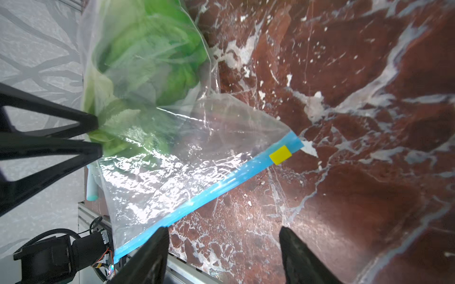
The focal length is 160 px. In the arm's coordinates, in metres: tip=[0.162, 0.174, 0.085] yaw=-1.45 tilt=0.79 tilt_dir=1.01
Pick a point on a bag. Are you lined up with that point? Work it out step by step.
Bag: at (147, 75)
Going straight down, the gripper lands at: (272, 198)
Gap right in the image ~ -0.108 m
Gap up in the image ~ 0.117 m
Image right, in the arm's axes = (cos(yaw), sin(yaw)) = (cos(-1.45), sin(-1.45)) = (0.121, -0.993)
Image up, in the arm's axes = (-sin(yaw), cos(yaw)) = (0.993, 0.121)
Move = gap right * image right + gap up * image up = -0.108 * (0.121, -0.993) + 0.117 * (0.993, 0.121) = (0.103, 0.121) m
Target = tip + move = (0.162, 0.174) + (0.103, 0.121) = (0.265, 0.295) m
Length of the move = sqrt(0.103**2 + 0.121**2) = 0.159 m
Lined up (within 0.02 m)? 0.159 >= 0.02, so no
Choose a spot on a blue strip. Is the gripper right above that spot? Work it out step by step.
Blue strip: at (258, 164)
Going straight down, the gripper lands at: (272, 198)
Gap right in the image ~ 0.001 m
Gap up in the image ~ 0.035 m
Image right, in the arm's axes = (cos(yaw), sin(yaw)) = (cos(-1.45), sin(-1.45)) = (0.121, -0.993)
Image up, in the arm's axes = (-sin(yaw), cos(yaw)) = (0.993, 0.121)
Move = gap right * image right + gap up * image up = 0.001 * (0.121, -0.993) + 0.035 * (0.993, 0.121) = (0.035, 0.003) m
Target = tip + move = (0.162, 0.174) + (0.035, 0.003) = (0.197, 0.177) m
Length of the move = sqrt(0.035**2 + 0.003**2) = 0.035 m
Lined up (within 0.02 m)? 0.035 >= 0.02, so no
